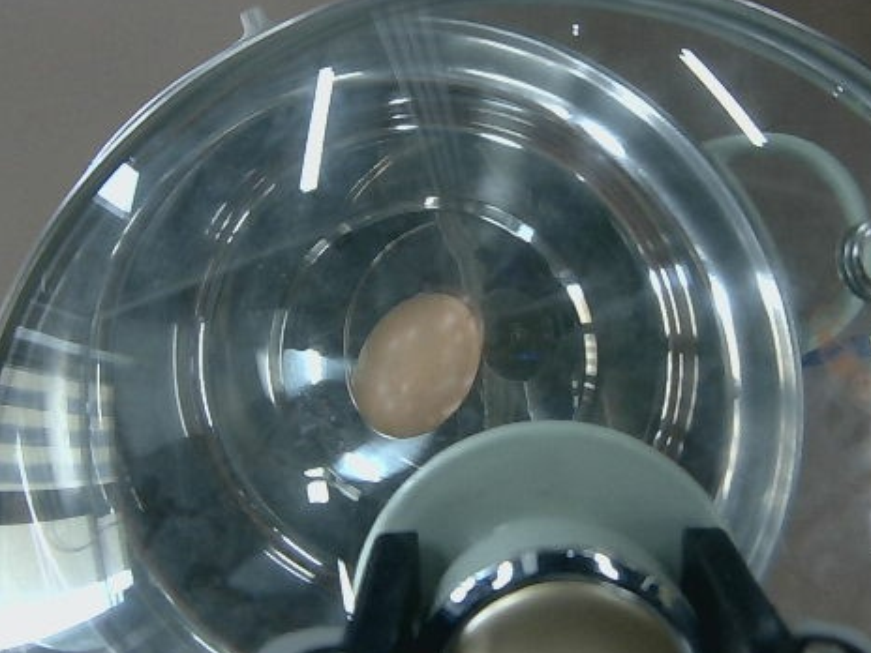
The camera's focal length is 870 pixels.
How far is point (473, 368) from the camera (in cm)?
30.3
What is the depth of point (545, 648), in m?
0.123
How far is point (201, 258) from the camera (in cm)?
26.0
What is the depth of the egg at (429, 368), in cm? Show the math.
Actual size ≈ 4.3 cm
Edges: (366, 340), (471, 388)
Size in the image = √((471 - 366)² + (388 - 340)²) = 115 px
Depth = focal length · actual size / size in the image = 870 · 4.3 / 115 = 32.5 cm
